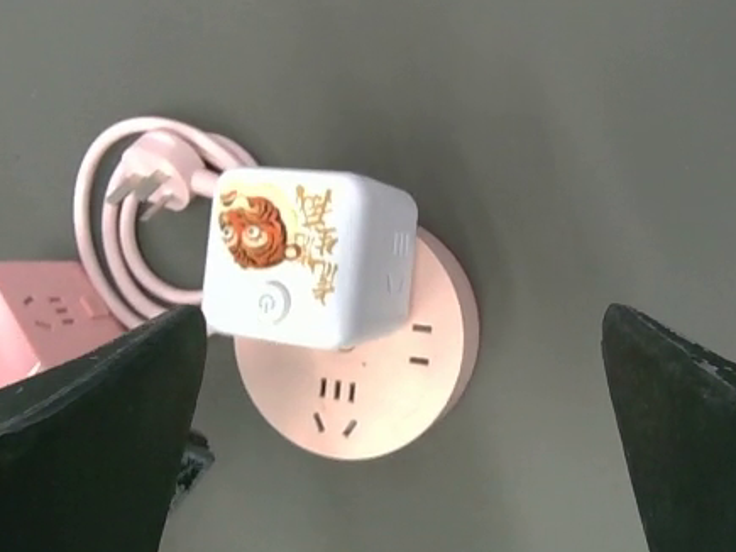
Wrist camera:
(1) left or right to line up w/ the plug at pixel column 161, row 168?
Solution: Left
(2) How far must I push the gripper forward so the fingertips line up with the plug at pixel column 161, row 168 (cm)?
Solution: 13.4 centimeters
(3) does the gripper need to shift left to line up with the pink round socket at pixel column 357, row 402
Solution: Yes
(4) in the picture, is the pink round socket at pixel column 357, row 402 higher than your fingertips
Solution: No
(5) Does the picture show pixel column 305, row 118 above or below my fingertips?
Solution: Above
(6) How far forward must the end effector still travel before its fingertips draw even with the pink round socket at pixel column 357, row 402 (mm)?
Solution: 38 millimeters
